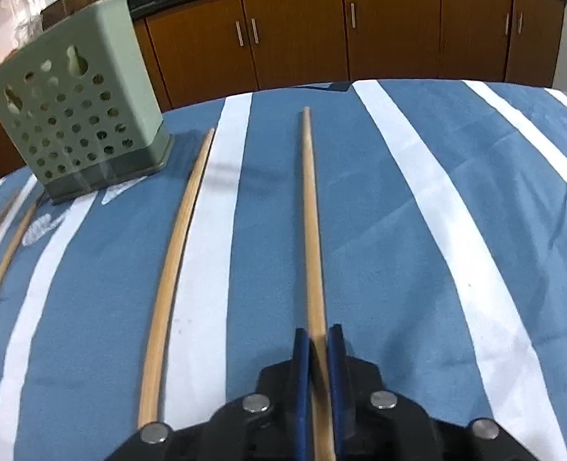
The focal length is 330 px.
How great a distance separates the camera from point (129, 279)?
0.561 ft

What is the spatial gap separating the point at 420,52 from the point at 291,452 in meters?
1.50

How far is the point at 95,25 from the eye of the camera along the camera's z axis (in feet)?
0.52

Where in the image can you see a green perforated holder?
(78,112)

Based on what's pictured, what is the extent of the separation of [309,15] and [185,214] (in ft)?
3.98

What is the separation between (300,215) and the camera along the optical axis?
0.18m

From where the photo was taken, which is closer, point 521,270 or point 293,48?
point 521,270

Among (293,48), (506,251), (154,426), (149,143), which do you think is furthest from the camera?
(293,48)

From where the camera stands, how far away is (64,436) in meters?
0.11

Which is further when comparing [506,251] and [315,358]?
[506,251]

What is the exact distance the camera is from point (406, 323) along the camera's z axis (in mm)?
125

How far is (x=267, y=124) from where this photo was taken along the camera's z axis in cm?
27.1

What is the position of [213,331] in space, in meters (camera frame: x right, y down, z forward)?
(-0.032, 0.044, 0.140)

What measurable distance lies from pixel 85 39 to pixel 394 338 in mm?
251

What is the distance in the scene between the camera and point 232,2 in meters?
1.02

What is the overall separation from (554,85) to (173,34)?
188.1 centimetres

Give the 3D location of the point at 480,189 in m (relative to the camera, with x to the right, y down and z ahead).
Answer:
(0.120, -0.028, 0.175)

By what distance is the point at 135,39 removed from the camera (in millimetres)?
205
